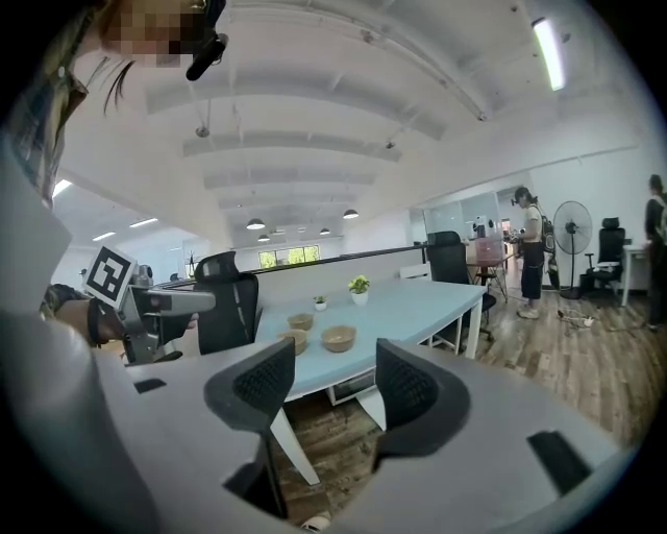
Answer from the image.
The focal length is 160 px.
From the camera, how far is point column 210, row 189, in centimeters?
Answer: 357.8 centimeters
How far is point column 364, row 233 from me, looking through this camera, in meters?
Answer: 5.976 meters
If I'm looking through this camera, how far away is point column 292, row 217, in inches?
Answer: 242.3 inches
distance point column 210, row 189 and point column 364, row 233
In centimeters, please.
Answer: 540.7 centimeters
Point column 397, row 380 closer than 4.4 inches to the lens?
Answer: yes
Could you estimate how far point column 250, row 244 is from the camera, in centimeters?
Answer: 580.4 centimeters
